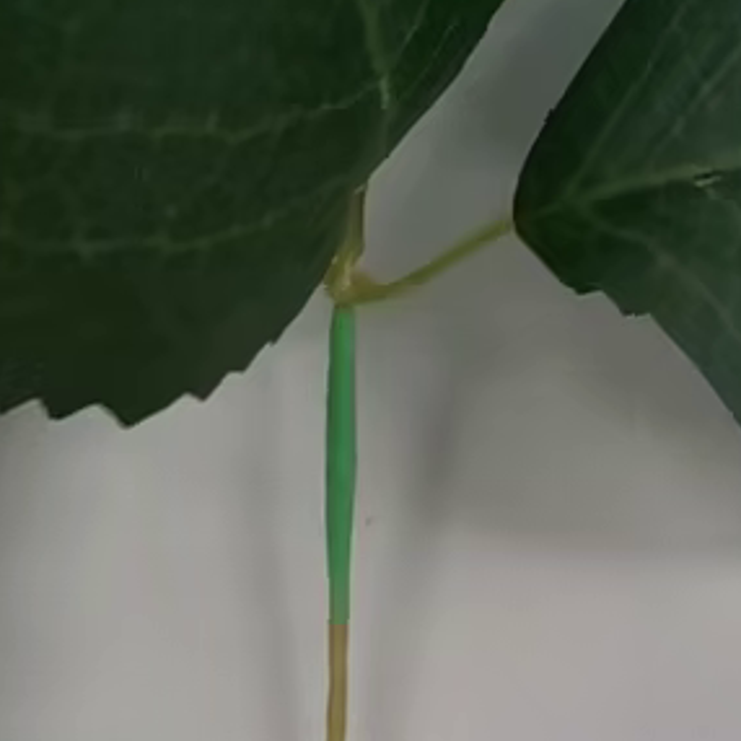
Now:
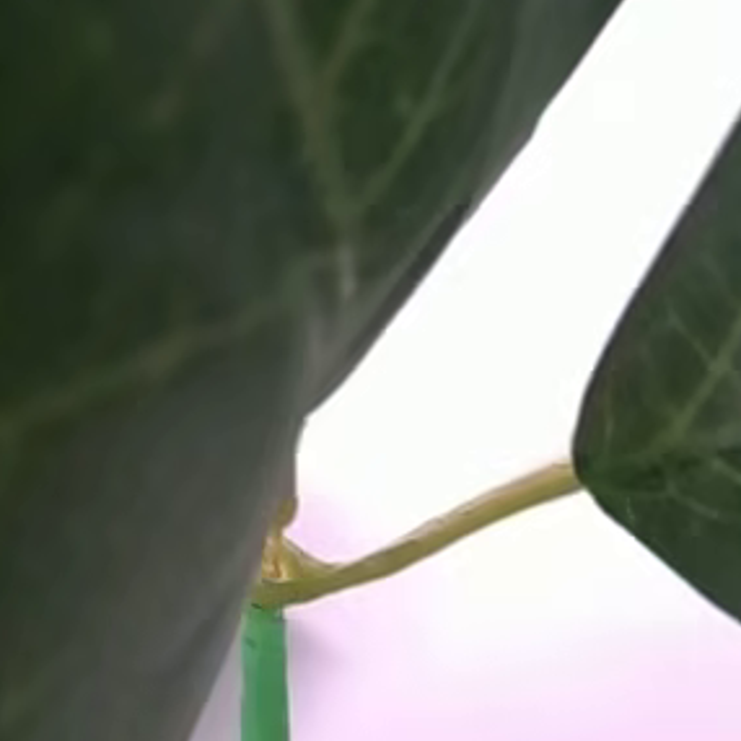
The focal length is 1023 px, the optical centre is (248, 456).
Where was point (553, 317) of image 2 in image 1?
out of view
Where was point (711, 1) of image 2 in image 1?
out of view
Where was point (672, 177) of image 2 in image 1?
out of view
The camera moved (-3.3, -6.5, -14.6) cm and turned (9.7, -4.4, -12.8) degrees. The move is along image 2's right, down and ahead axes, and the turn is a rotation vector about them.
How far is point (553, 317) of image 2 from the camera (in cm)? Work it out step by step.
In image 1: out of view, so can't triangulate
Depth by eye: about 28.8 cm
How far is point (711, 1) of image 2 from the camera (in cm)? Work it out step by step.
In image 1: out of view, so can't triangulate
Depth by eye: about 27.6 cm
